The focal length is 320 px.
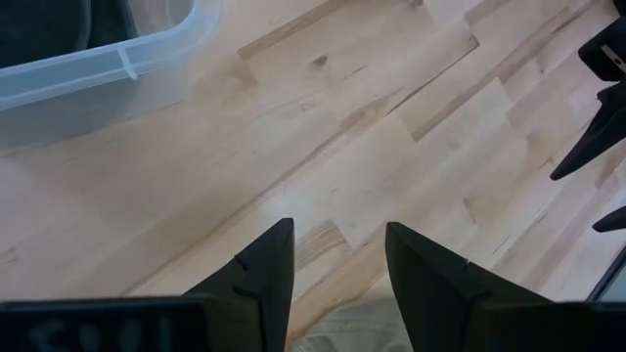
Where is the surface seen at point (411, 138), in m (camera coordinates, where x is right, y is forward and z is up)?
(0.111, 0.368, 0.047)

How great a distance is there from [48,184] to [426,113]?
374 millimetres

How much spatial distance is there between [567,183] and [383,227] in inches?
12.87

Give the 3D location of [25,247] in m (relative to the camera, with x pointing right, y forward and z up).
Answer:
(-0.214, 0.231, -0.051)

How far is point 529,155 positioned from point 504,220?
105 millimetres

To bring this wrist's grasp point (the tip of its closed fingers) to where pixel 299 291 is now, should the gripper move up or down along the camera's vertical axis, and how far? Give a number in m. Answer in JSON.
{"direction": "down", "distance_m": 0.090}

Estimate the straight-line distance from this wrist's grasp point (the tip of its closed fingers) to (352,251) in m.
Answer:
0.229

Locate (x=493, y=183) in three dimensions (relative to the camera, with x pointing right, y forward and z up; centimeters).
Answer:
(23.3, 41.3, -0.6)

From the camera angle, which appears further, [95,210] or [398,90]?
[398,90]

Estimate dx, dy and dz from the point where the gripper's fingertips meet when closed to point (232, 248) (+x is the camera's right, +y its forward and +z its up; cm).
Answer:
(-8.5, 17.6, -4.4)

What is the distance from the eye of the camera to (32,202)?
234 mm

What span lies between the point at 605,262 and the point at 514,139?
0.245 metres

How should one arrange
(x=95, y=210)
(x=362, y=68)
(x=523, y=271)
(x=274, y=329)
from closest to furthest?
(x=274, y=329) → (x=95, y=210) → (x=362, y=68) → (x=523, y=271)

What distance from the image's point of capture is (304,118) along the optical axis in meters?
0.320

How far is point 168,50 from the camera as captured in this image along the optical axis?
0.140 meters

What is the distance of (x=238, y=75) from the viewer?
298 millimetres

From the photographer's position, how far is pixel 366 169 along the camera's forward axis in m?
0.342

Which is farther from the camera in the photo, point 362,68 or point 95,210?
point 362,68

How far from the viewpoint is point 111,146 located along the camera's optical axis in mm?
256

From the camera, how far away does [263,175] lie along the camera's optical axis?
0.986ft

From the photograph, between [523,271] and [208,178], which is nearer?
[208,178]

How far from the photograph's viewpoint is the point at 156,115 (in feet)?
0.885

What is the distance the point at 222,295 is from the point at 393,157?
31.9cm

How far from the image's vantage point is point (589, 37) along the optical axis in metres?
0.511

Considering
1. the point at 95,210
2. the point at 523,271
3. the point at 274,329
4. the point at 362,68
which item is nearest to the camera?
the point at 274,329

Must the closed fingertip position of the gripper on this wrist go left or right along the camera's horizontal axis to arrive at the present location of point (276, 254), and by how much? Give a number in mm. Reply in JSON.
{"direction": "left", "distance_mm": 20}

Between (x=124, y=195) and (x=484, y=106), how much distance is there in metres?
0.427
